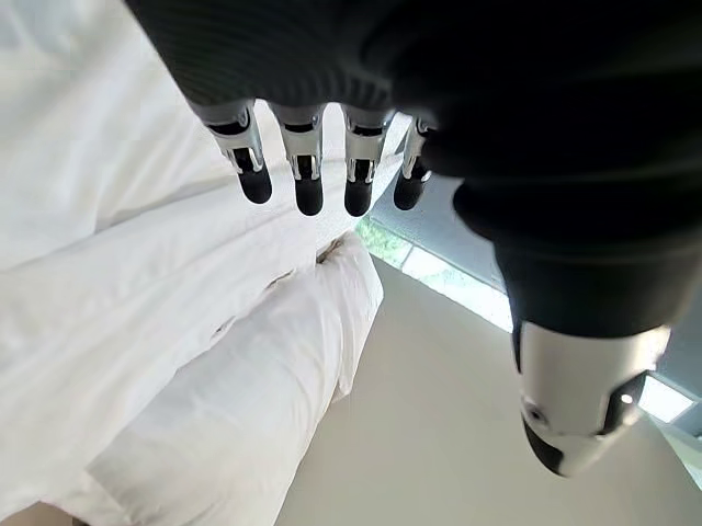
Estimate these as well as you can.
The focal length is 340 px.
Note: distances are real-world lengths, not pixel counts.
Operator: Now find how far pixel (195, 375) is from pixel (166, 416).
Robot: Approx. 5.4 centimeters.
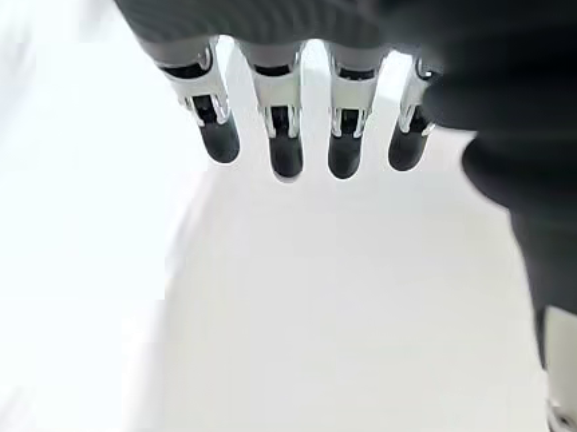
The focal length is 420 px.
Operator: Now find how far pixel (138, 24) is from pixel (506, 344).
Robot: Approx. 67.6 centimeters.
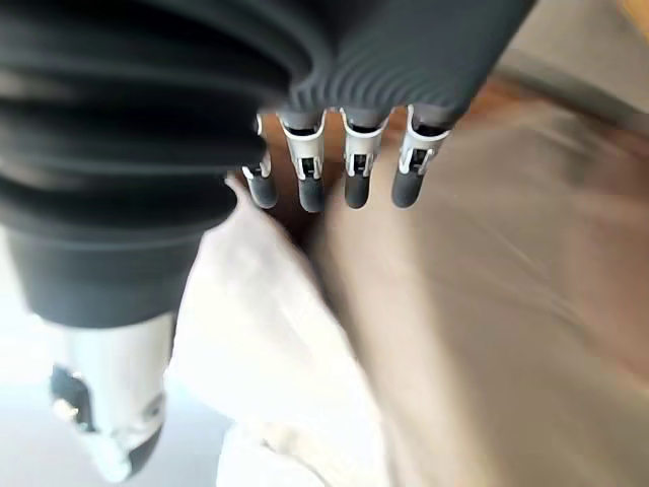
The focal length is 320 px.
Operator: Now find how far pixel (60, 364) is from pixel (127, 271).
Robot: Approx. 3.8 centimeters.
